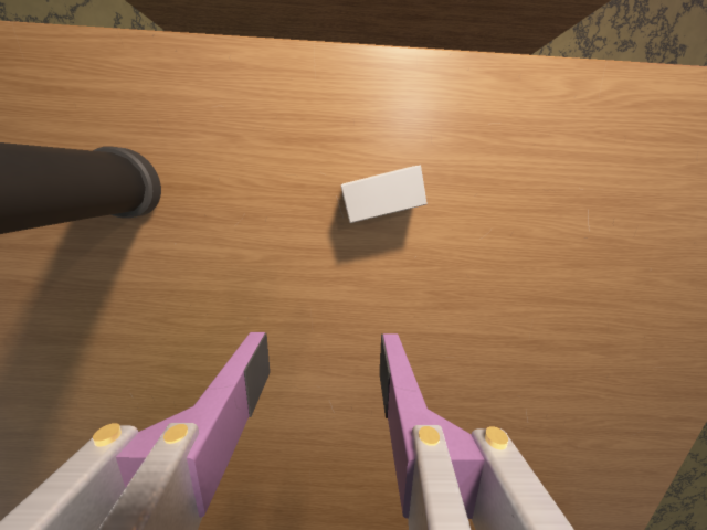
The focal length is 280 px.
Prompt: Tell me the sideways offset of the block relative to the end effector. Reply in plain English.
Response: 4.8 centimetres right, approximately.

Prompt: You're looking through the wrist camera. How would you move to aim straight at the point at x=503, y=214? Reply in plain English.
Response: You'd go 22.2 centimetres right and 1.9 centimetres up.

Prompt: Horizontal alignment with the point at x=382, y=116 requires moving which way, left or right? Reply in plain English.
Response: The point at x=382, y=116? right.

